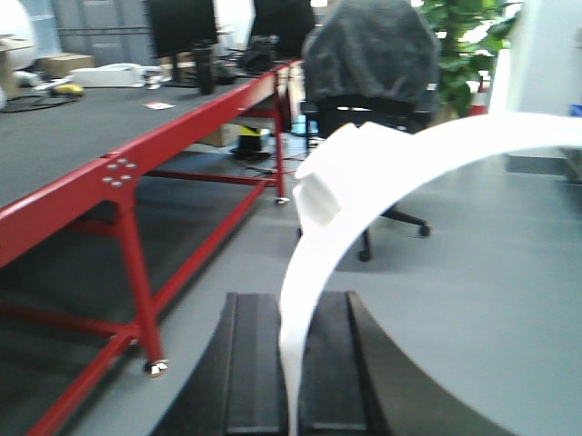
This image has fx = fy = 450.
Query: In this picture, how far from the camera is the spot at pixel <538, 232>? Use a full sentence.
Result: Along the camera's viewing axis, the spot at pixel <538, 232> is 8 ft out.
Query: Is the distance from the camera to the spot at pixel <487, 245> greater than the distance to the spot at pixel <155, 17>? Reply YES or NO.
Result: YES.
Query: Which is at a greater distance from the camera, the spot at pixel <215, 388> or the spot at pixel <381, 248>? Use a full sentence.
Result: Comparing the spot at pixel <381, 248> and the spot at pixel <215, 388>, the more distant object is the spot at pixel <381, 248>.
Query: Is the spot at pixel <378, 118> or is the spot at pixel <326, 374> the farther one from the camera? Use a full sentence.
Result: Of the spot at pixel <378, 118> and the spot at pixel <326, 374>, the one farther from the camera is the spot at pixel <378, 118>.
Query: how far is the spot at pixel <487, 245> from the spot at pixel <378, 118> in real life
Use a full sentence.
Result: The spot at pixel <487, 245> lies at a distance from the spot at pixel <378, 118> of about 3 ft.
